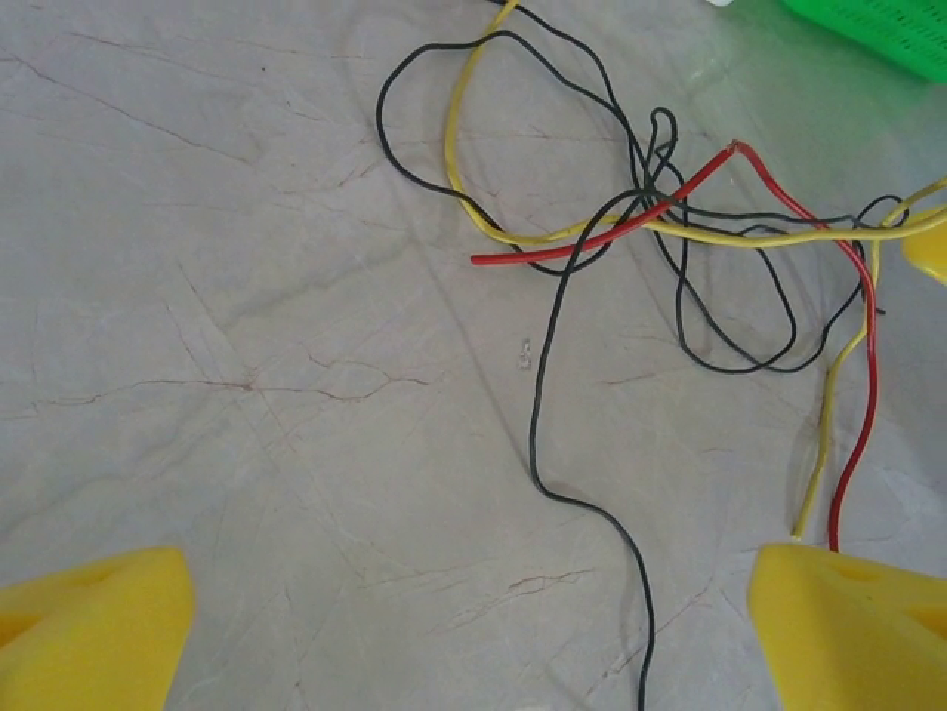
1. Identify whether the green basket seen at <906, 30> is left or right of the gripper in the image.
right
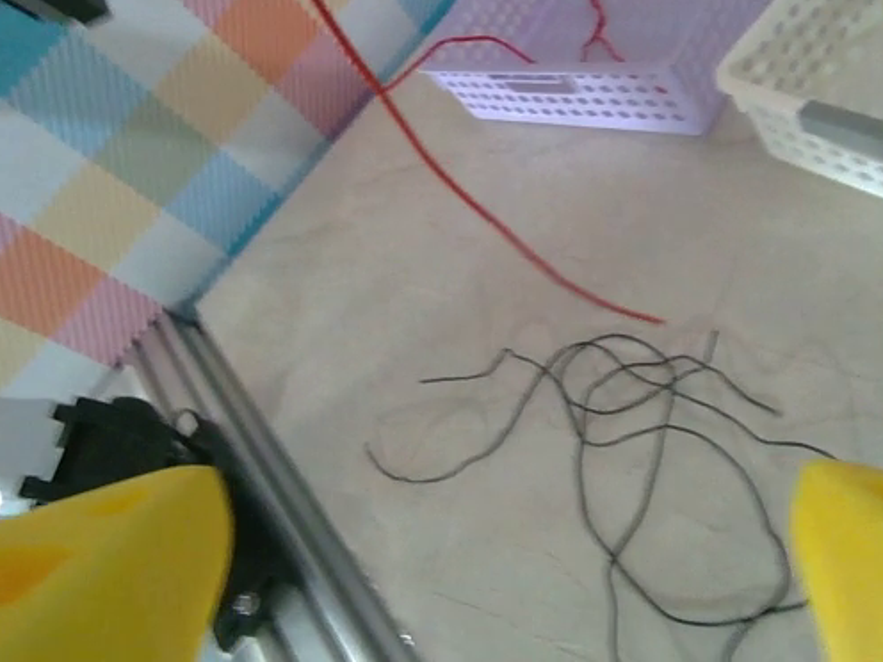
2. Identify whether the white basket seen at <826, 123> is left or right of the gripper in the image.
right
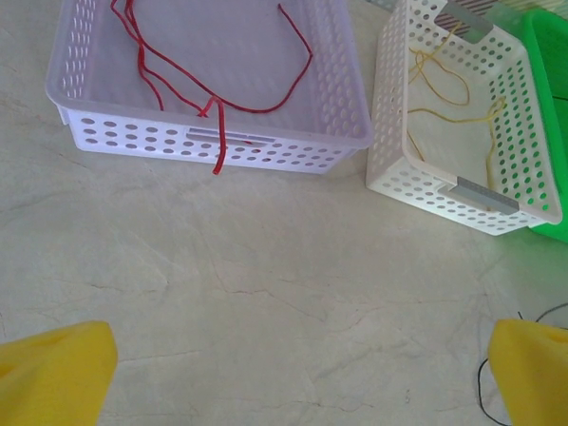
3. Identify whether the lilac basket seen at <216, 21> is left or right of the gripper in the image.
left
